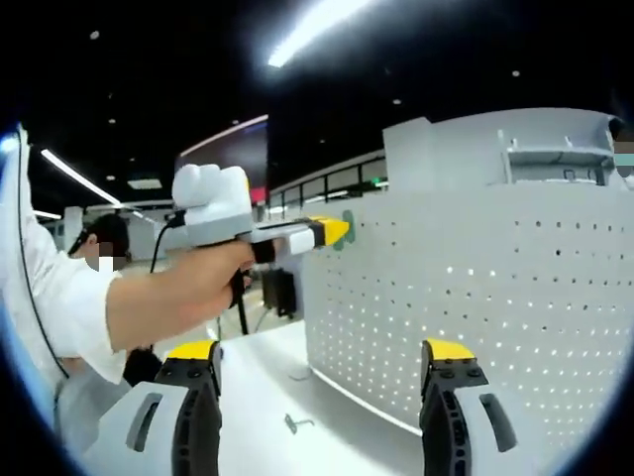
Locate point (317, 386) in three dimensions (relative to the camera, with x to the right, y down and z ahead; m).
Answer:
(-0.007, 0.301, 0.376)

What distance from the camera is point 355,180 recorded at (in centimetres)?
420.6

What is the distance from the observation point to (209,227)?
0.542ft

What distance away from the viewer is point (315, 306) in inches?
15.88

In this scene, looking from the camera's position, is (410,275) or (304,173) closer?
(410,275)

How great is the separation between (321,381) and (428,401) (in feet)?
1.340

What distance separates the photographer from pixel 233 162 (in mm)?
702

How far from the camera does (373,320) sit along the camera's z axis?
28.9 cm

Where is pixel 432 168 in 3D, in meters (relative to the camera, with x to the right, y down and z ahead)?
(1.441, -0.999, 2.308)

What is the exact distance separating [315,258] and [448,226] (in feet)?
0.812

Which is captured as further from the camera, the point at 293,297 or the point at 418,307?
the point at 293,297

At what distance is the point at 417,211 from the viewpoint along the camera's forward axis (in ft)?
0.740

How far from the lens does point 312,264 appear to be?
15.69 inches

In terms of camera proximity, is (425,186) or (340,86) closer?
(340,86)

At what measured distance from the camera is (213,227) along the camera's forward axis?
16.7cm

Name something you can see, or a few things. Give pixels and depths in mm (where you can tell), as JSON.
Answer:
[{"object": "green hook", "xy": [351, 236]}, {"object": "plate", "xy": [475, 288], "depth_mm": 174}, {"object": "white table", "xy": [258, 382], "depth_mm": 381}]

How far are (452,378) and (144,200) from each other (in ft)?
20.210

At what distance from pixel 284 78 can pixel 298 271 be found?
2290mm
